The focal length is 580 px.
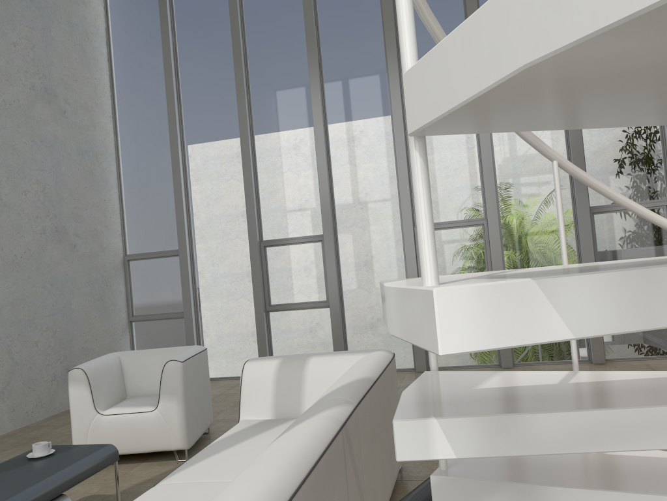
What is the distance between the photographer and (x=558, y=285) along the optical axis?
1.72 feet

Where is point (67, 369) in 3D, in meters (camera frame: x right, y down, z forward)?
(-2.81, 1.25, 6.10)

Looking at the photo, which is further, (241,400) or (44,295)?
(44,295)

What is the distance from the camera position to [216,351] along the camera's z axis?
7033 mm

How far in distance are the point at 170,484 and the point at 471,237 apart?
465 centimetres

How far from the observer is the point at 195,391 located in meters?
4.17

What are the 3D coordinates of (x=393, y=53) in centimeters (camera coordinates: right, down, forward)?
(67, -220, 646)

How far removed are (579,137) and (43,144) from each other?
18.4ft

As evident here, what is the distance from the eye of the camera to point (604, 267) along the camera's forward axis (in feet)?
1.98

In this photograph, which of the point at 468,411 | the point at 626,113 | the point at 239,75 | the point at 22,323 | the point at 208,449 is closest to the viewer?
the point at 626,113

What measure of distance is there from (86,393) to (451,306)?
13.2ft

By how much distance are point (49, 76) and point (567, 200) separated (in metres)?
5.73

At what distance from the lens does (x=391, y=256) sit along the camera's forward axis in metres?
6.56

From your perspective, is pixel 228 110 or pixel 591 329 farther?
pixel 228 110

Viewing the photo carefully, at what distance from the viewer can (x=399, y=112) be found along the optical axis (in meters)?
6.44

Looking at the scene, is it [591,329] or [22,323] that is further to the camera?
[22,323]

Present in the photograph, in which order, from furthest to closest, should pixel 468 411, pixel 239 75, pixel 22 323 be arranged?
pixel 239 75 > pixel 22 323 > pixel 468 411

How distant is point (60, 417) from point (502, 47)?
6.29 metres

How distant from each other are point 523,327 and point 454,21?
657 cm

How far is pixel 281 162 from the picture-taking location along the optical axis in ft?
22.5

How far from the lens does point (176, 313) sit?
716cm

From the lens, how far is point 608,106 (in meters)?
0.49

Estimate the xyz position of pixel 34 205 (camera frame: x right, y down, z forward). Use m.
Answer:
(-3.03, -0.45, 5.86)
